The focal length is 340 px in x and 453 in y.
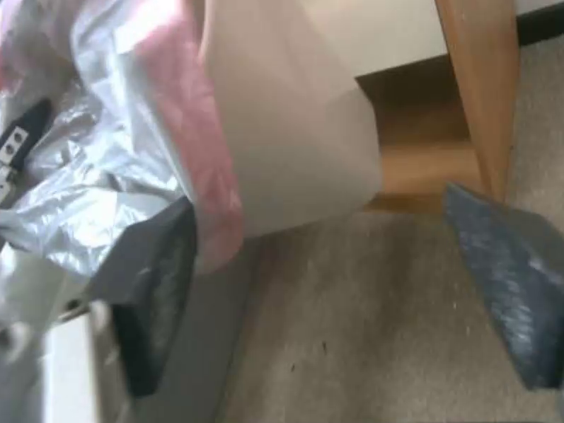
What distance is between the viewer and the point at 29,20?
0.234 metres

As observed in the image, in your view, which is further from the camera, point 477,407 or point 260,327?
point 260,327

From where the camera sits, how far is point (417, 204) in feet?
1.994

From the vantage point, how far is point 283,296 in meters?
0.760

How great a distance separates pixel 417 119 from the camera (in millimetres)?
664

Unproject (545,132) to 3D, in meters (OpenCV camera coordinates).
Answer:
(0.452, -0.101, 0.560)

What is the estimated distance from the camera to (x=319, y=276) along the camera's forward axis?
72.4cm

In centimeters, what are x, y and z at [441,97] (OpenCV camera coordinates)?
(31.1, -16.7, 65.0)

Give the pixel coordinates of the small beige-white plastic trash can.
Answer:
(288,119)

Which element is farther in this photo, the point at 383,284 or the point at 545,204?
the point at 383,284

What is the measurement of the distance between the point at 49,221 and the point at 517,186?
634mm

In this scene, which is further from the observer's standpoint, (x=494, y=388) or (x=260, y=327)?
(x=260, y=327)

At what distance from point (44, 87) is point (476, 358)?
58.2 cm

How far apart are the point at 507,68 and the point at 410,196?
0.755 ft

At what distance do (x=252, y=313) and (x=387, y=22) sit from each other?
55.0cm

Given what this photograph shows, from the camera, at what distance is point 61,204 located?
213mm

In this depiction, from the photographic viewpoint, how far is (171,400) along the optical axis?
0.590m

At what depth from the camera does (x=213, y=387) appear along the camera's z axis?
665 mm
